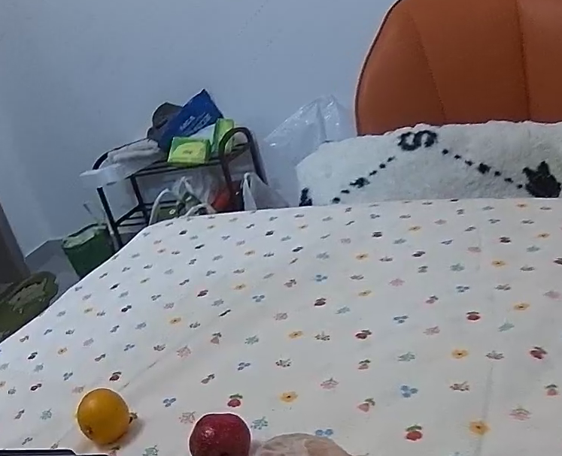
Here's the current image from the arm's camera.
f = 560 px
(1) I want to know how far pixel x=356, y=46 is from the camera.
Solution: 68.7 in
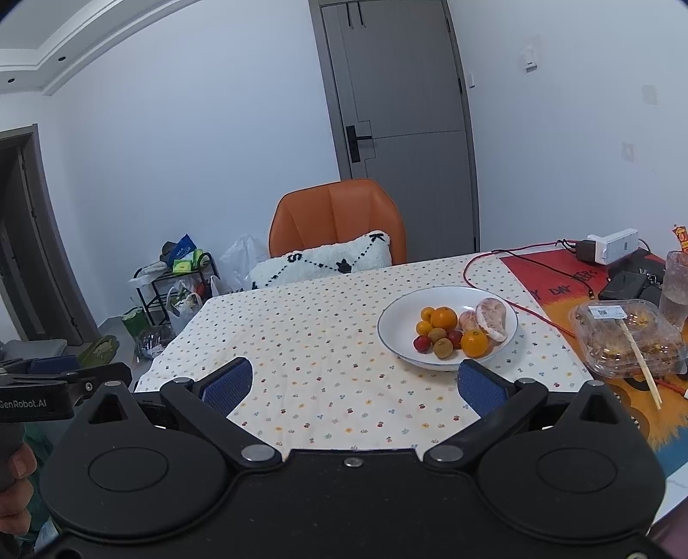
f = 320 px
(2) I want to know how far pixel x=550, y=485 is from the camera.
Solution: 1.6 in
